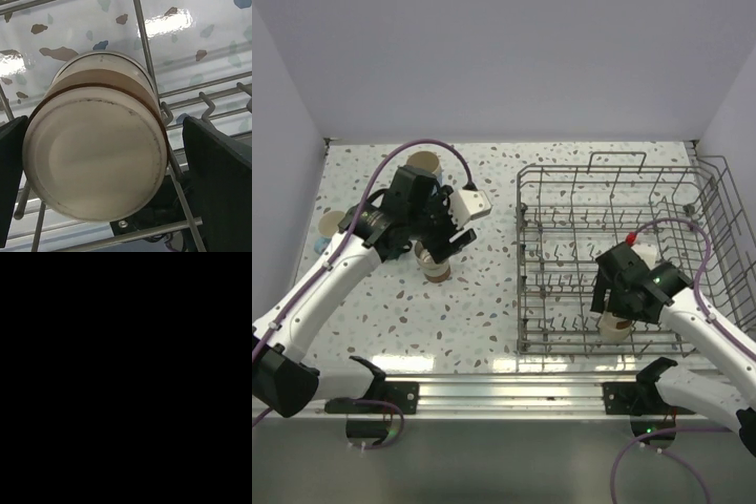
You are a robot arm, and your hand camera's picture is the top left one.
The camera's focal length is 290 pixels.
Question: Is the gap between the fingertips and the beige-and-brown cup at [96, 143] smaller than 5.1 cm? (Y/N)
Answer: Y

